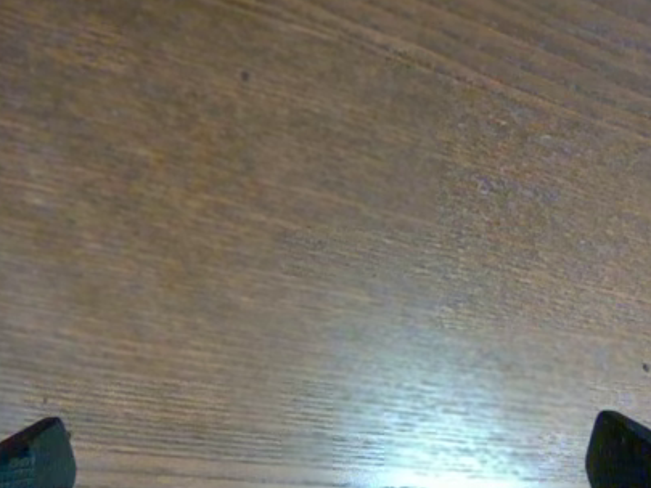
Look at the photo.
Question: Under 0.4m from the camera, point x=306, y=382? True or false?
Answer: true

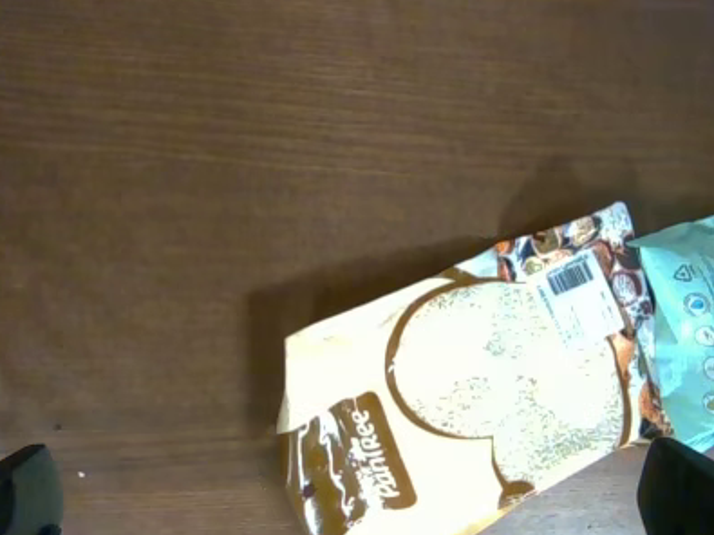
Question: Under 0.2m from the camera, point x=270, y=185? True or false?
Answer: false

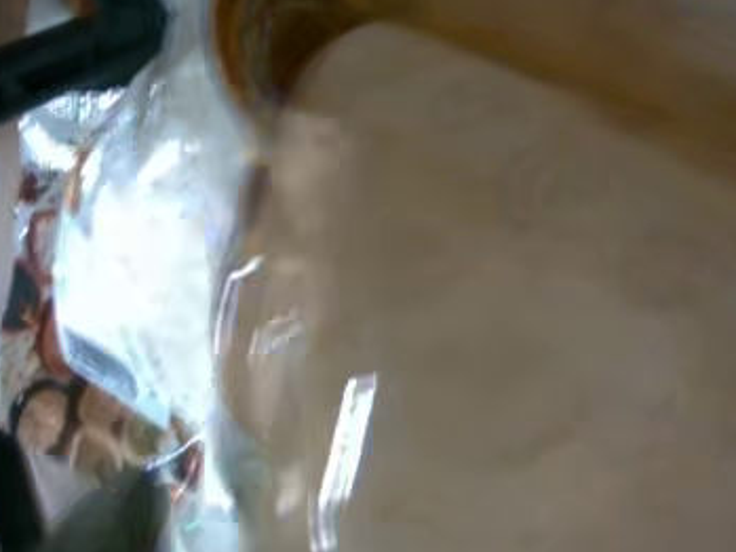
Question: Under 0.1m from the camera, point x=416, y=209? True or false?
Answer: true

